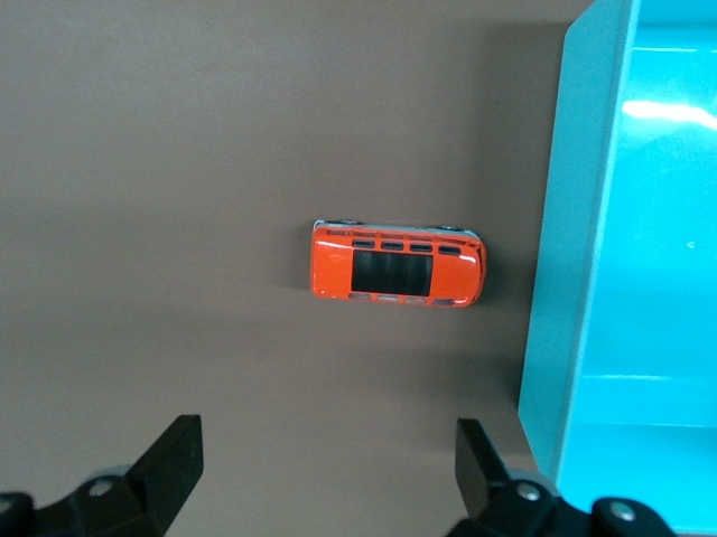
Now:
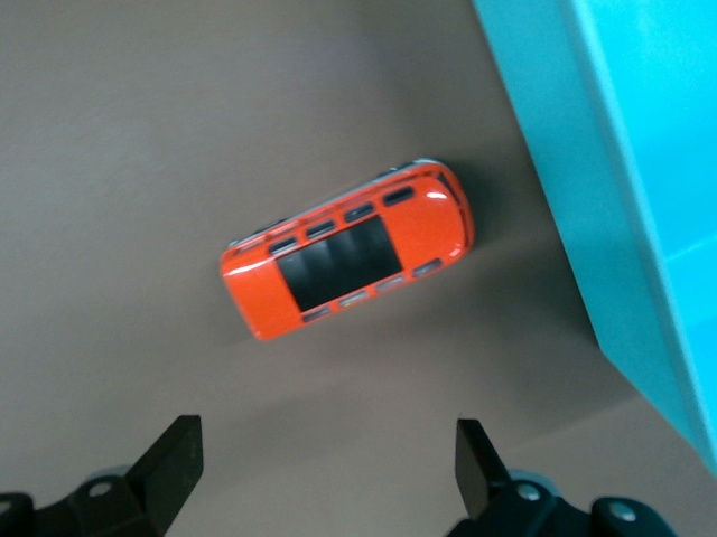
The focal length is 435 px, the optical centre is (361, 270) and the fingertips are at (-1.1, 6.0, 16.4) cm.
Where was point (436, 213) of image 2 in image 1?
[466, 272]
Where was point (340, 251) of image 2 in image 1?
[397, 266]
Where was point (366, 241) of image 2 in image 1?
[416, 268]
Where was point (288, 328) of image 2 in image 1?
[336, 296]
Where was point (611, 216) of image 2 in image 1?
[565, 330]
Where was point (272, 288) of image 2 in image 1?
[342, 266]
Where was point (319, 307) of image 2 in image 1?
[364, 293]
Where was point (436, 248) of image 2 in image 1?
[454, 293]
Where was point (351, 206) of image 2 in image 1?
[417, 241]
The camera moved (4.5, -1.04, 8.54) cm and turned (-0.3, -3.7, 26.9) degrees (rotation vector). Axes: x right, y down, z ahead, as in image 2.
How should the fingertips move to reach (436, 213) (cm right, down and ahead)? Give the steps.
In image 1: (466, 272)
Lens distortion: small
Without the rotation = (466, 272) rotated by (0.3, 3.7, -26.9) degrees = (484, 215)
Parallax in x = 484 − 436 = 48 px
Pixels from centre = 484 − 361 = 123 px
Depth = (focal length × move right − pixels from centre × move ahead) / parallax = (435 × 4.5 − 123 × 8.54) / 48 = (1957.5 − 1050.42) / 48 = 907.08 / 48 = 18.9 cm
Right of the camera = (x − centre x) × depth / focal length = (436 − 361) × 18.9 / 435 = 3.3 cm
Down from the camera = (y − centre y) × depth / focal length = (213 − 270) × 18.9 / 435 = -2.5 cm
Offset = (right, down, depth) − fingertips = (3.3, -2.5, 18.9) − (-1.1, 6.0, 16.4) = (4.4, -8.5, 2.5) cm
Between the fingers? no
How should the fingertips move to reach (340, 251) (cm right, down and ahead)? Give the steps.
In image 1: (397, 266)
Lens distortion: small
Without the rotation = (397, 266) rotated by (0.3, 3.7, -26.9) degrees = (418, 241)
Parallax in x = 418 − 340 = 78 px
Pixels from centre = 418 − 361 = 57 px
Depth = (focal length × move right − pixels from centre × move ahead) / parallax = (435 × 4.5 − 57 × 8.54) / 78 = (1957.5 − 486.78) / 78 = 1470.72 / 78 = 18.9 cm
Right of the camera = (x − centre x) × depth / focal length = (340 − 361) × 18.9 / 435 = -0.9 cm
Down from the camera = (y − centre y) × depth / focal length = (251 − 270) × 18.9 / 435 = -0.8 cm
Offset = (right, down, depth) − fingertips = (-0.9, -0.8, 18.9) − (-1.1, 6.0, 16.4) = (0.2, -6.8, 2.5) cm
Between the fingers? no
